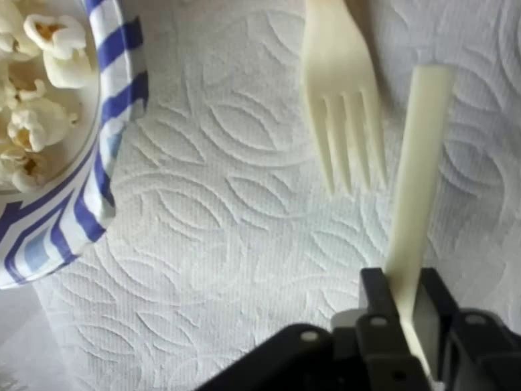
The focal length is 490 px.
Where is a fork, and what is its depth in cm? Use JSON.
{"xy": [337, 71], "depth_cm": 16.1}
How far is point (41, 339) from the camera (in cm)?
21.5
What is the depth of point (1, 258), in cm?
16.0
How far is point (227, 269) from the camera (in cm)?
19.7
